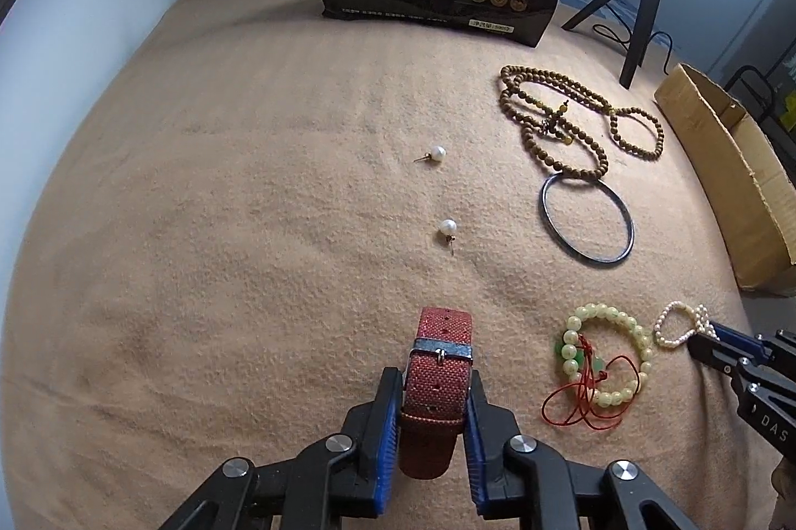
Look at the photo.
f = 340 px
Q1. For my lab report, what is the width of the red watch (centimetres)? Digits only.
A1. 2.0

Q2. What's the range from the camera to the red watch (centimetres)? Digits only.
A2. 10.0

